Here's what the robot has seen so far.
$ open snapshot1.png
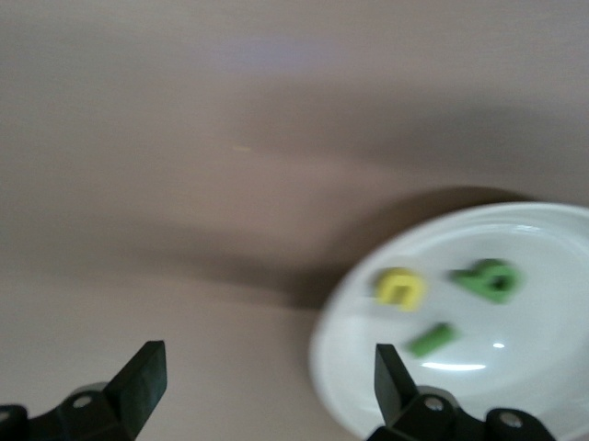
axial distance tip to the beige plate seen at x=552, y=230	0.02 m
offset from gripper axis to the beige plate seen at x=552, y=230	right 0.14 m, up 0.05 m
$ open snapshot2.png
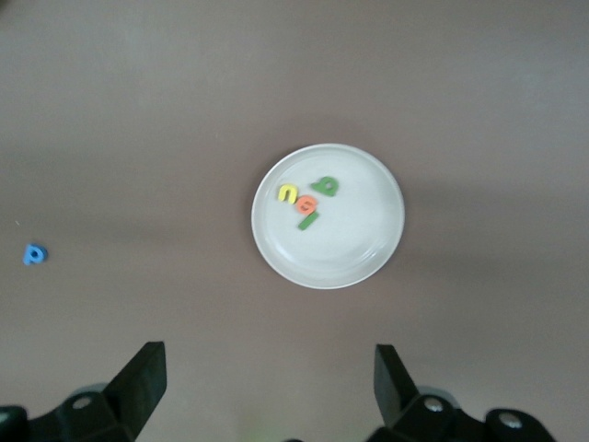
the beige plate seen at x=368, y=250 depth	0.49 m
